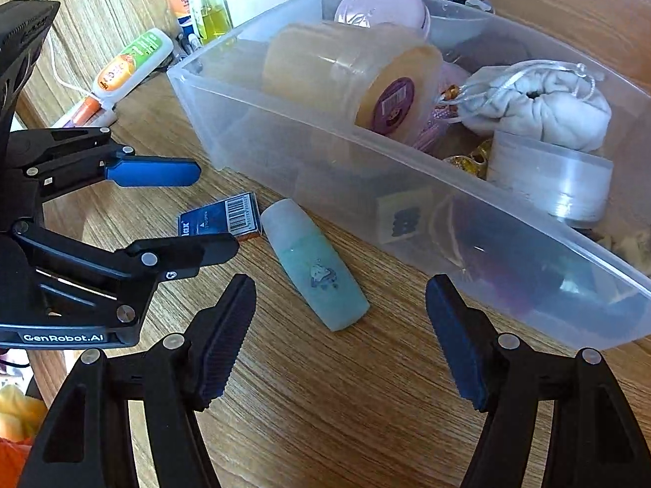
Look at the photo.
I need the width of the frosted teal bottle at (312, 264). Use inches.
~0.9 inches

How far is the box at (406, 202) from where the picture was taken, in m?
~0.111 meters

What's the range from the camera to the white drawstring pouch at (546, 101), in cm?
~11.9 centimeters

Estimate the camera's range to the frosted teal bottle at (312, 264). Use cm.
~13.6 centimeters

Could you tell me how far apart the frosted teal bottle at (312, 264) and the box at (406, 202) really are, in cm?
~5.2 centimeters

